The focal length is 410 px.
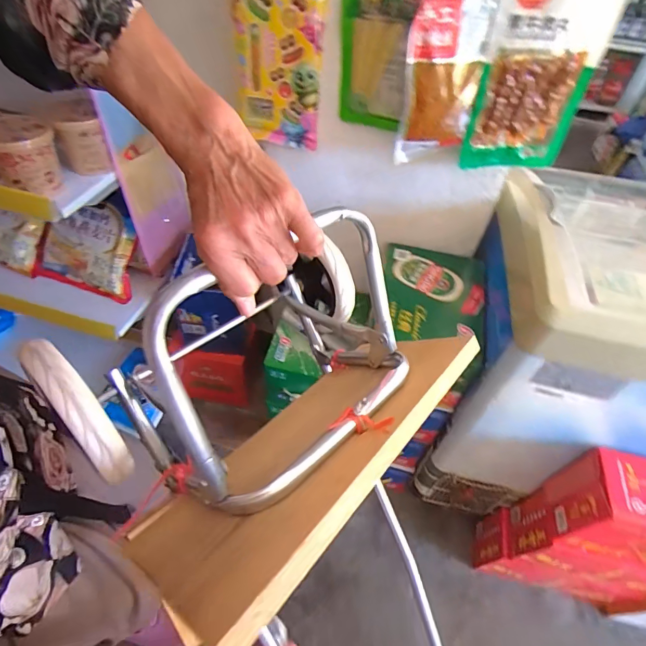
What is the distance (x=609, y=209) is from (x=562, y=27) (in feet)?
1.952

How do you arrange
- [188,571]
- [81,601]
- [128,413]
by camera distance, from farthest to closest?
[81,601] > [128,413] > [188,571]

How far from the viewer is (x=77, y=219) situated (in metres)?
1.062

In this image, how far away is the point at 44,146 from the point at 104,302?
46.6 cm

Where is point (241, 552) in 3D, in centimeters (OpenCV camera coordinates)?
(-5.6, 15.5, 27.8)

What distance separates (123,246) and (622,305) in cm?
107.3

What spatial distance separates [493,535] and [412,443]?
1.138 ft

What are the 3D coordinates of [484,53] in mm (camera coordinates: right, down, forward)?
(236, -393, 598)

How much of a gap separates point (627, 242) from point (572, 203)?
15.9cm

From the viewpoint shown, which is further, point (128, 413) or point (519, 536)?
point (519, 536)

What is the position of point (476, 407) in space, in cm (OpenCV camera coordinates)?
(29.3, 16.0, 78.0)

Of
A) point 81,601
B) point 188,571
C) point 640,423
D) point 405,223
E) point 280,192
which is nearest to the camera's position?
point 280,192

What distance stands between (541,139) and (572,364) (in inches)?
14.87

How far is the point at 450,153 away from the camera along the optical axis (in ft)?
2.376

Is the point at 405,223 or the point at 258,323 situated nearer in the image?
the point at 405,223

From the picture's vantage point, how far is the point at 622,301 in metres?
0.588

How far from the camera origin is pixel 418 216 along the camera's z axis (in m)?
0.864

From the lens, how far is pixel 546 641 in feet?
3.506

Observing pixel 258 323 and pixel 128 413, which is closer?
pixel 128 413

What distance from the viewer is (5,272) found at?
1.120 meters

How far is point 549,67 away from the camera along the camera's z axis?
607mm

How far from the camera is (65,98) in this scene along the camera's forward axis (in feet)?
2.689

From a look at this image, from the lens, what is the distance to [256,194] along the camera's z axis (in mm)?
263
